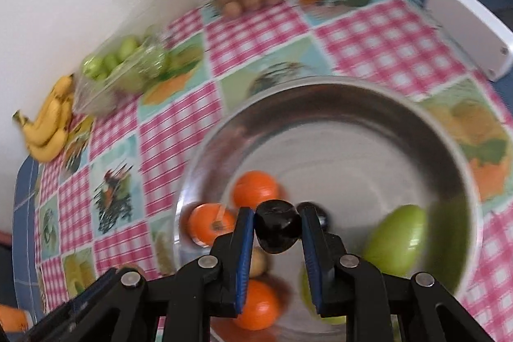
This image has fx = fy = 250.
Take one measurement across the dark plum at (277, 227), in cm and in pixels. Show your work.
Real size ~ 2.8 cm
Edge pixels: (276, 199), (279, 253)
Size in pixels = sqrt((279 - 276)**2 + (253 - 199)**2) = 54 px
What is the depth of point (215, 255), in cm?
8.5
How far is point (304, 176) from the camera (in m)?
0.208
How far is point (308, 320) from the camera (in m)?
0.162
